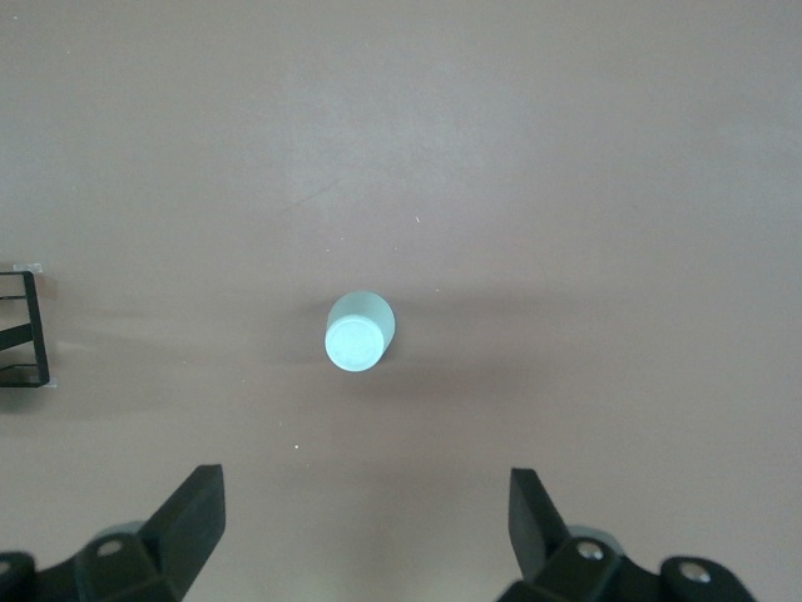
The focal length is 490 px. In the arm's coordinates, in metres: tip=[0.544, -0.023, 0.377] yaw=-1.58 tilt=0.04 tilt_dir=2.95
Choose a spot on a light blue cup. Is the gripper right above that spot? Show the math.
Light blue cup: pixel (360, 329)
Where the gripper would land: (393, 304)
Offset right in the picture: about -0.030 m
Offset up in the picture: about -0.010 m
Picture right, in the arm's axes = (cos(yaw), sin(yaw)) = (cos(-1.58), sin(-1.58)) = (-0.009, -1.000)
Picture up, in the arm's axes = (-sin(yaw), cos(yaw)) = (1.000, -0.009)
Move = offset right * picture right + offset up * picture up = -0.030 * (-0.009, -1.000) + (-0.010) * (1.000, -0.009) = (-0.010, 0.030) m
New position = tip + move = (0.544, -0.023) + (-0.010, 0.030) = (0.534, 0.007) m
Length of the move = sqrt((-0.010)^2 + 0.030^2) = 0.032 m
Lined up (within 0.02 m)? 0.032 >= 0.02, so no
